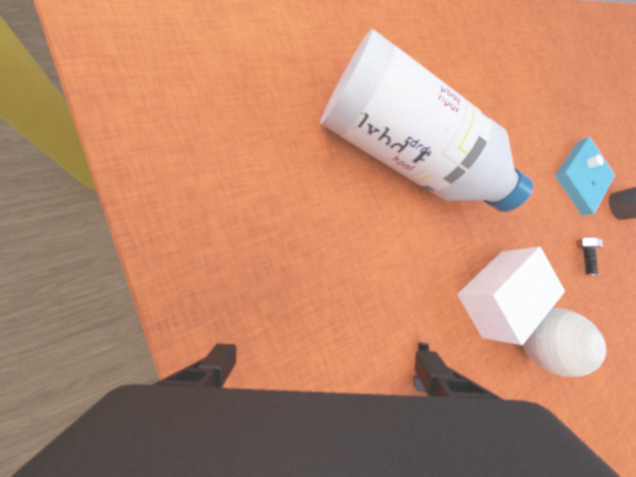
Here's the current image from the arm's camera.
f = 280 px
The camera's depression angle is 67 deg.
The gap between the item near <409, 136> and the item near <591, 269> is 5 in.
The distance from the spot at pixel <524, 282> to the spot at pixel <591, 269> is 5 in.
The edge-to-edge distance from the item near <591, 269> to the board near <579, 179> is 1 in.
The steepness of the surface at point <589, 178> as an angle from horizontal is 1 deg.
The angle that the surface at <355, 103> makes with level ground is 60 deg.
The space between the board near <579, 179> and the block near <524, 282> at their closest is 5 in.
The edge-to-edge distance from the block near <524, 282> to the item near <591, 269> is 3 in.
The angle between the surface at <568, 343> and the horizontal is 49 deg.
